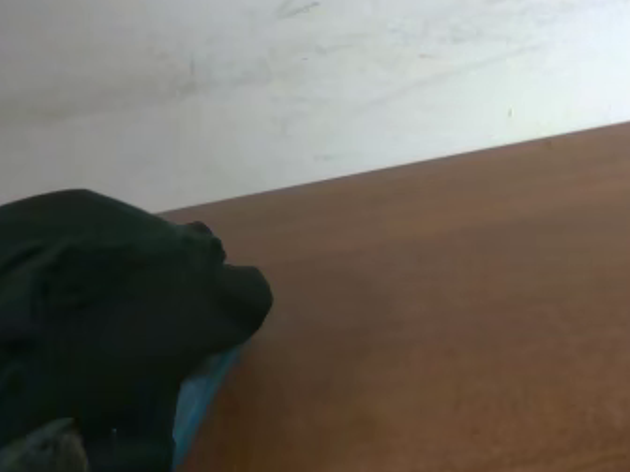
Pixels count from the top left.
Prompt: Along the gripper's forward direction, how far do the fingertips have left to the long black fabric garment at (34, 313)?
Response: roughly 10.4 centimeters

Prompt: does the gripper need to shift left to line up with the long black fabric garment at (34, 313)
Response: yes

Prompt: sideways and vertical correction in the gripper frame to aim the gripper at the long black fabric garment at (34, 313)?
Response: 12.1 centimeters to the left / 4.4 centimeters down

